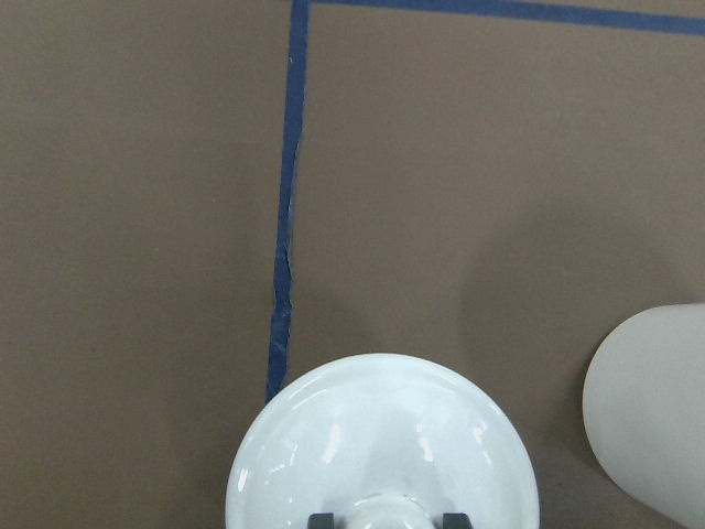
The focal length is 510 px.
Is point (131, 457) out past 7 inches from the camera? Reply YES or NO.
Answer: YES
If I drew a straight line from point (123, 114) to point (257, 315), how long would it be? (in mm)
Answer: 119 millimeters
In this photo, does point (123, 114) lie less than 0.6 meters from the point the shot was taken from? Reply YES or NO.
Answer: YES
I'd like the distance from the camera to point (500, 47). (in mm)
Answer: 266 millimeters
